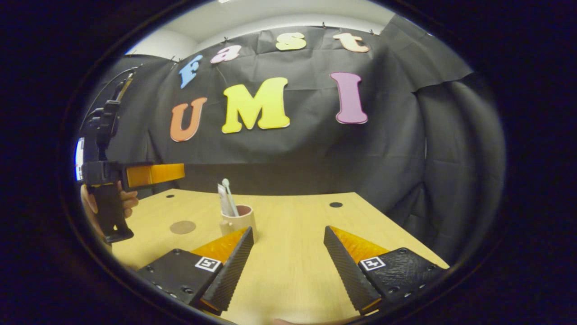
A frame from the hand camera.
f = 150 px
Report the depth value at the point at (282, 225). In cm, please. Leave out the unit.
40.3
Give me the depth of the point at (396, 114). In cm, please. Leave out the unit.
53.8
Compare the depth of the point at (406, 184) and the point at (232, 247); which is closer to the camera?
point at (232, 247)
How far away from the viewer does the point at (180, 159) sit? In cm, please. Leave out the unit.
68.6
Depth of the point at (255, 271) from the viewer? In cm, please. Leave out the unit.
20.6
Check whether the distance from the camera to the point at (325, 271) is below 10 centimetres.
No
